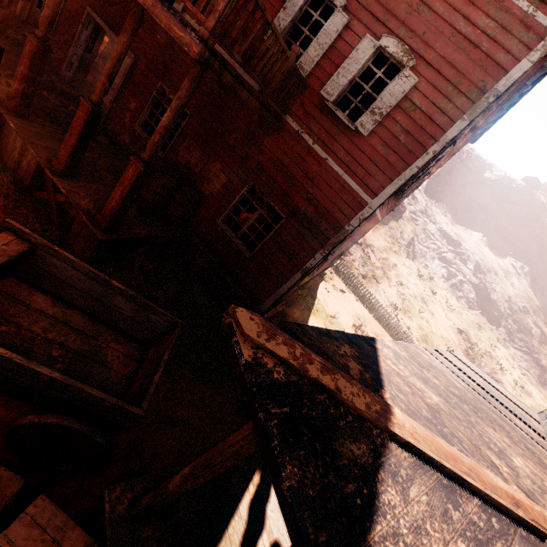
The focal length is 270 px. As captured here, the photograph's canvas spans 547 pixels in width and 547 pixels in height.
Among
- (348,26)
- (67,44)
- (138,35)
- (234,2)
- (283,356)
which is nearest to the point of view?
(283,356)

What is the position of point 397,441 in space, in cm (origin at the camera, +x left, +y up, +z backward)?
(-84, -114, -185)

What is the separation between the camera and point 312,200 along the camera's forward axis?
671 centimetres

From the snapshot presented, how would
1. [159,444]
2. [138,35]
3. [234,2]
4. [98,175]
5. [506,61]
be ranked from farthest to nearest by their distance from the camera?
1. [138,35]
2. [98,175]
3. [506,61]
4. [159,444]
5. [234,2]

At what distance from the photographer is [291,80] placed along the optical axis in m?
5.85

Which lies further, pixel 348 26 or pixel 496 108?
pixel 496 108

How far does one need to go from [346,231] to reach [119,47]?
222 inches

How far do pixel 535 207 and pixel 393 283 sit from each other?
163 ft

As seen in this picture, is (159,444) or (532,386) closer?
(159,444)

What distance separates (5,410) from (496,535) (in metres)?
5.26

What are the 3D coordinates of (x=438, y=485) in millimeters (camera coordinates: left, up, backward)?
(-1069, -1368, -1769)

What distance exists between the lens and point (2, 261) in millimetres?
3316

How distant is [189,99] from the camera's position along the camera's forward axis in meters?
4.62

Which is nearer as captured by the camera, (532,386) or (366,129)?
(366,129)

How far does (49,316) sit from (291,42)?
7.47 metres

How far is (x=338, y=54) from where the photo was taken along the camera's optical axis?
602cm

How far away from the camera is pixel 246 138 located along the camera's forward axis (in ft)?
23.3

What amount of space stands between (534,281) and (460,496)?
62.6 metres

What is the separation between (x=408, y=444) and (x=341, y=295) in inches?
667

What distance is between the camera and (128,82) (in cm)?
818

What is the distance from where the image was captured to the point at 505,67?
503 cm

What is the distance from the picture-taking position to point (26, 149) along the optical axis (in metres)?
5.90

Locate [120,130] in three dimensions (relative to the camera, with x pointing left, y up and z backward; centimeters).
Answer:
(481, 449, -858)
